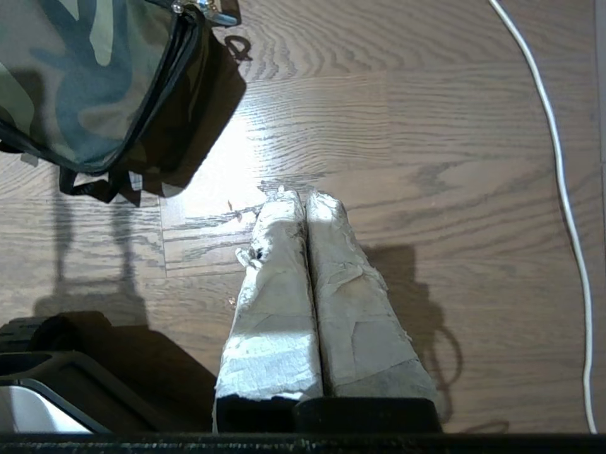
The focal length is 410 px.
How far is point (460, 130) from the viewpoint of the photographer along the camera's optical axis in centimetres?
56.4

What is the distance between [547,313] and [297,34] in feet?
1.677

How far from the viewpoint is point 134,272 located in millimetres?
559

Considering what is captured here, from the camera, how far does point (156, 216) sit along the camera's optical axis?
55.7 centimetres

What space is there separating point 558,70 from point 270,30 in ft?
1.259

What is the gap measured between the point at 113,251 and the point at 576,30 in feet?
2.250

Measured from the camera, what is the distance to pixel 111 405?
1.156 ft

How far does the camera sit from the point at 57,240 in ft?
1.817

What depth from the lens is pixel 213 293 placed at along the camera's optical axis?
0.563m

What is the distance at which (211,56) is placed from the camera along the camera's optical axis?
0.549 m

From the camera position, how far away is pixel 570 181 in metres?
0.574

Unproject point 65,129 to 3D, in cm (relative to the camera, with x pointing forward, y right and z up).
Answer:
(38.2, -23.3, 9.6)

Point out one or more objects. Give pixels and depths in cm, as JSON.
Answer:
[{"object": "camouflage bag", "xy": [38, 75], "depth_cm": 37.4}]

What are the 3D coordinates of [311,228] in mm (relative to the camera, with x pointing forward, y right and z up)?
(96, 2, 0)

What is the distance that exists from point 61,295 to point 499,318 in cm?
61.5

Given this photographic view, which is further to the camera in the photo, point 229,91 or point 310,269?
point 229,91

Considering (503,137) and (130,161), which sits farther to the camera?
(503,137)

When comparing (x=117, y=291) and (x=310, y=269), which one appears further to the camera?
(x=117, y=291)
